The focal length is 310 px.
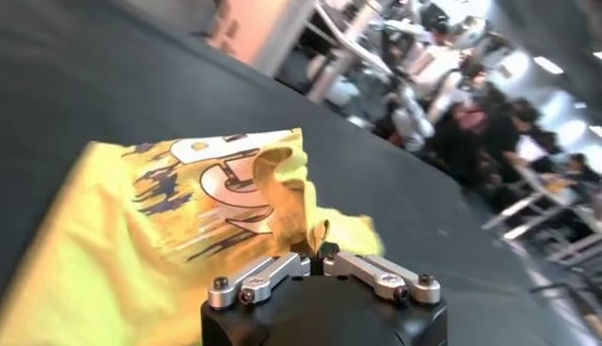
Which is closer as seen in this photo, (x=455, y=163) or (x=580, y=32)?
(x=455, y=163)

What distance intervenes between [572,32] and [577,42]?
17.3cm

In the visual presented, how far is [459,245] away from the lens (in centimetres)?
64.3

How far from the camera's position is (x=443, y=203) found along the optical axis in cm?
74.9

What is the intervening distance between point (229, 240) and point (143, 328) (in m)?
0.087

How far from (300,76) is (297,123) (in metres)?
2.727

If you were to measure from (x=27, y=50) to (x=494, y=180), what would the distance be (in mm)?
3781

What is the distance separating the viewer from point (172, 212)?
250 millimetres

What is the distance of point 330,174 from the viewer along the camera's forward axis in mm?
507

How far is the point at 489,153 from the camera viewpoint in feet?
10.214

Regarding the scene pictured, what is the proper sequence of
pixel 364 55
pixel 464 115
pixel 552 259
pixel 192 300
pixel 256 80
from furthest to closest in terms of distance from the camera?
pixel 552 259 > pixel 464 115 > pixel 364 55 > pixel 256 80 > pixel 192 300

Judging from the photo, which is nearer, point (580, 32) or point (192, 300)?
point (192, 300)

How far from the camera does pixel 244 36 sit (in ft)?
4.349

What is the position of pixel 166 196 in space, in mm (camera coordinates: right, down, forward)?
(-113, 19, 257)

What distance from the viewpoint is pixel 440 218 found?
673mm

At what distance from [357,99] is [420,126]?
5.770 feet

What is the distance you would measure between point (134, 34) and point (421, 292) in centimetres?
47.3

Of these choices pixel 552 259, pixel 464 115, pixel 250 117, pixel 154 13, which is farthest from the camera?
pixel 552 259

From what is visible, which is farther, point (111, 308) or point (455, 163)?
point (455, 163)

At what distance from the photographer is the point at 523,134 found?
305.9cm

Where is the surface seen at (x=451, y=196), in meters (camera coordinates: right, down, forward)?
(0.407, 0.059, 0.831)

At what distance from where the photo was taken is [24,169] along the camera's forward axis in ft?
0.756

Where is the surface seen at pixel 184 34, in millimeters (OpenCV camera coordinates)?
(-195, -233, 514)
